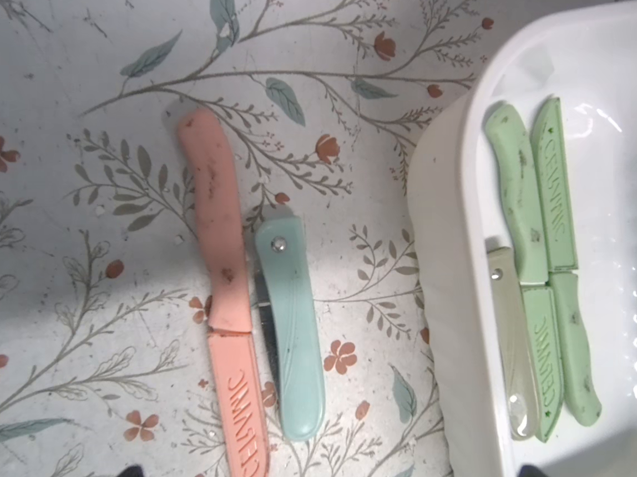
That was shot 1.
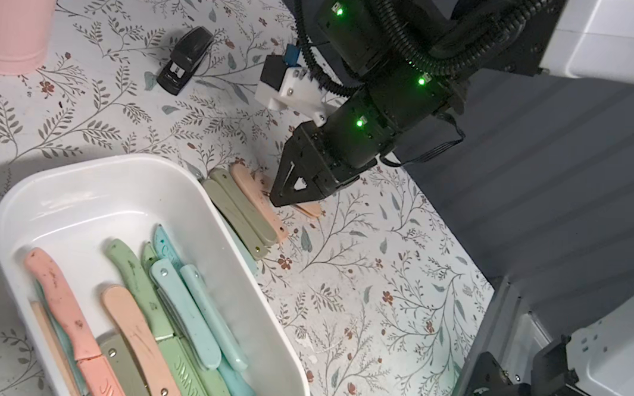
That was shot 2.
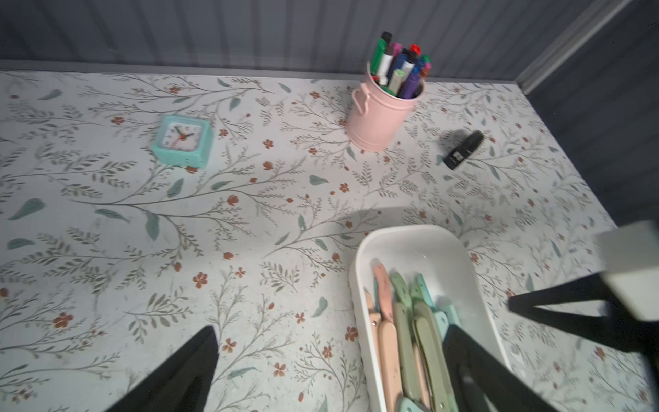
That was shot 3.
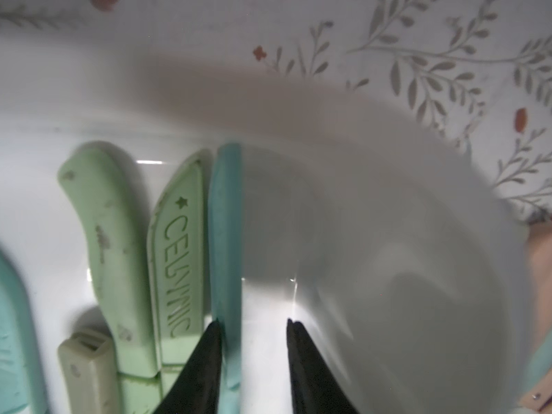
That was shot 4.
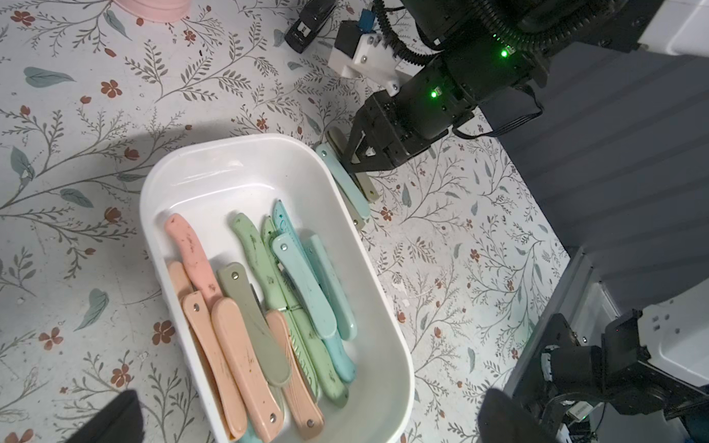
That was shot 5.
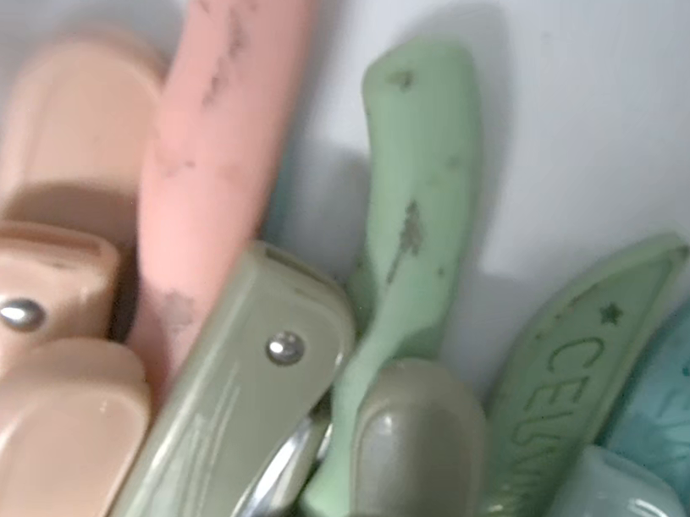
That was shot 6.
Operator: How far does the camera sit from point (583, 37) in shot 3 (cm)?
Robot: Around 55.8 centimeters.
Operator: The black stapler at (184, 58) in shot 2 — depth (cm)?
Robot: Around 44.8 centimeters.
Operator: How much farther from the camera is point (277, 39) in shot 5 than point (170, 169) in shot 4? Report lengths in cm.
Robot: 34.2 centimeters.
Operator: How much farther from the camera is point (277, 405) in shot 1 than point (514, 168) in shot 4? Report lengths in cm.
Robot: 5.6 centimeters.
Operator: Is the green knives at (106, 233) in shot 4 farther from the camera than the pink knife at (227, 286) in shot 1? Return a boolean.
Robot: False
